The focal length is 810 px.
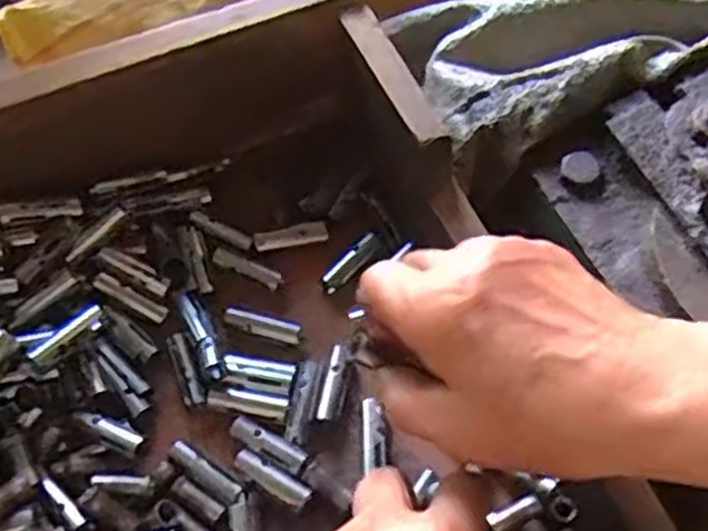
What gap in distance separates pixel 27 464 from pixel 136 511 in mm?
49

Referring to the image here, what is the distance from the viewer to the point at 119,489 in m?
0.35

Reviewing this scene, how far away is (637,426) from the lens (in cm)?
24.9

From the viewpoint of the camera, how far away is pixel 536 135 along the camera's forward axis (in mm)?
404

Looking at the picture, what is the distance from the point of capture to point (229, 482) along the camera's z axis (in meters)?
0.36

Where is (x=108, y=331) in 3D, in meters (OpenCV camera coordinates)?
(-0.117, 0.032, 0.389)

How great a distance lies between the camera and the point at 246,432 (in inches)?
14.43

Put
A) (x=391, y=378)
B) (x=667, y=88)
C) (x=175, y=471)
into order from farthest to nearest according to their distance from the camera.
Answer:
(x=667, y=88), (x=175, y=471), (x=391, y=378)

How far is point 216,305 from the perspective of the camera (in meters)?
0.40

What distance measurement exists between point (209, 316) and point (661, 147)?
0.769ft

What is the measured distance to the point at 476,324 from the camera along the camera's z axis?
10.29 inches

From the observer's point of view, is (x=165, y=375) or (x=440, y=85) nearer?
(x=165, y=375)

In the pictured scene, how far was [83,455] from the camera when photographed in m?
0.35

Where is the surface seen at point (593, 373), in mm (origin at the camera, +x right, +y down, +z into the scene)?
(76, 34, 252)

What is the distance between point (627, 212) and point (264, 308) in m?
0.18

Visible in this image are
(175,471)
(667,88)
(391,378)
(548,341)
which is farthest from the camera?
(667,88)

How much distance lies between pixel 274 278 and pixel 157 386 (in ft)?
0.25

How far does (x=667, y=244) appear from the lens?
0.37m

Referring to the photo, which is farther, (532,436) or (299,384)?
(299,384)

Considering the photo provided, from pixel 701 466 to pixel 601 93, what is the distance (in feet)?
0.71

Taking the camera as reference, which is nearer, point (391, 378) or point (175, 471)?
point (391, 378)

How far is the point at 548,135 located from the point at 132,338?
0.23 metres

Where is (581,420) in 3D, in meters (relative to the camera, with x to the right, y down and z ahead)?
(0.072, 0.049, 0.254)
